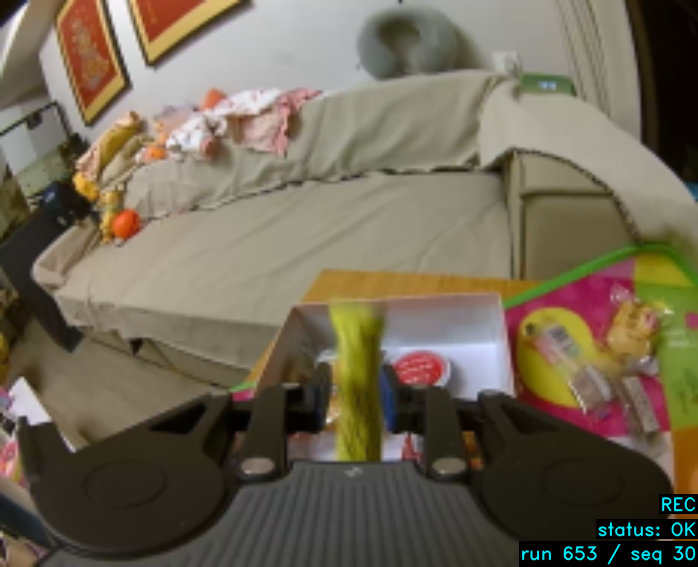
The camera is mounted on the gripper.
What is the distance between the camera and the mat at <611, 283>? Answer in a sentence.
The range from the camera to the mat at <611, 283> is 29.1 cm.
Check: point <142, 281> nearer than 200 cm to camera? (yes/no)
yes
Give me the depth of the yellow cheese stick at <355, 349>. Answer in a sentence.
The estimated depth of the yellow cheese stick at <355, 349> from the camera is 13.7 cm.
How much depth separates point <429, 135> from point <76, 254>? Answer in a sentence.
The offset in depth of point <76, 254> relative to point <429, 135> is 57.6 cm.
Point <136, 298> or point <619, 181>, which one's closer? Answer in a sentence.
Of the two, point <619, 181> and point <136, 298>, the one nearest the camera is point <619, 181>.
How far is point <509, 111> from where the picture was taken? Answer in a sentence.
The image puts point <509, 111> at a depth of 47.4 cm.
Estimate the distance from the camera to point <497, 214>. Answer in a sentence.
The camera's distance to point <497, 214> comes out to 61.0 cm.
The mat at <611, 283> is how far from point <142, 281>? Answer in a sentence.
Measured point to point, point <142, 281> and the mat at <611, 283> are 112.6 cm apart.
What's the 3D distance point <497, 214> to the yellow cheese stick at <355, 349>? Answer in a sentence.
Going straight from point <497, 214> to the yellow cheese stick at <355, 349> covers 58.8 cm.
